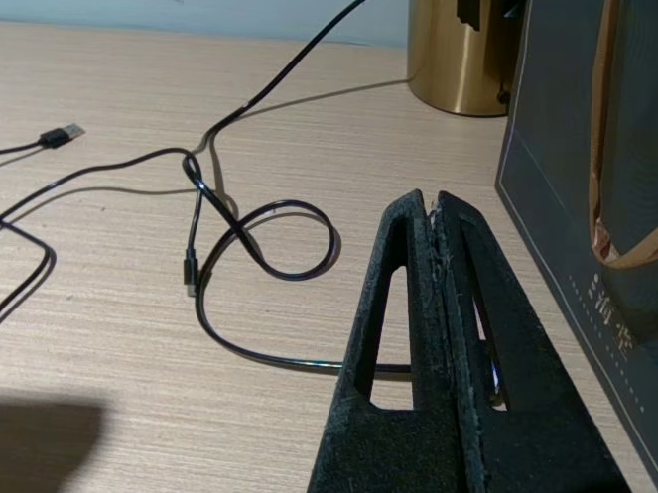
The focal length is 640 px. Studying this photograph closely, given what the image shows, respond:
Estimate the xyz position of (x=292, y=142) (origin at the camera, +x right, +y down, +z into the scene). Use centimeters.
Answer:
(-2.9, -8.4, 51.7)

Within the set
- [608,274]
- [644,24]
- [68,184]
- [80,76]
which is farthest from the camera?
[80,76]

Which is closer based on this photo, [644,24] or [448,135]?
[644,24]

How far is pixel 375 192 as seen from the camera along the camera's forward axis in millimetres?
467

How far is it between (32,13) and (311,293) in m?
0.501

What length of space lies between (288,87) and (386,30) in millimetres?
132

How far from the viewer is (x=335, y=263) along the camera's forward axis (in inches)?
16.37

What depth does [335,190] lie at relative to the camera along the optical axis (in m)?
0.472

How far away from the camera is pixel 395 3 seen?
0.617m

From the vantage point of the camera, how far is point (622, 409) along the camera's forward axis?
1.064 ft

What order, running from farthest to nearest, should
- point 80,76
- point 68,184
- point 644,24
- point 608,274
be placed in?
point 80,76, point 68,184, point 608,274, point 644,24

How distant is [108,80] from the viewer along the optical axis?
597 millimetres

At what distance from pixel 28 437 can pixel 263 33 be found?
463 mm

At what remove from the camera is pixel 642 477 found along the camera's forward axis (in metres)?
0.304

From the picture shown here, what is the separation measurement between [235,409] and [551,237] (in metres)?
0.208

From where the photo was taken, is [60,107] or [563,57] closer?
[563,57]

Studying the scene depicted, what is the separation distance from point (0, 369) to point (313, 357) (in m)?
0.171

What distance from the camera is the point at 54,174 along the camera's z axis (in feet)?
1.634

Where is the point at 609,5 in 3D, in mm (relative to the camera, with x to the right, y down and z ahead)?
(112, -96, 246)

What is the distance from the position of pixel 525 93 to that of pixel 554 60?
4.7 cm

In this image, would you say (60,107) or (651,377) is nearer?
(651,377)

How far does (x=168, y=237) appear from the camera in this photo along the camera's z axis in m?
0.441

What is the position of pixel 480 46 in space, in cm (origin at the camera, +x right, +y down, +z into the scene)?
(12.1, -15.9, 50.0)
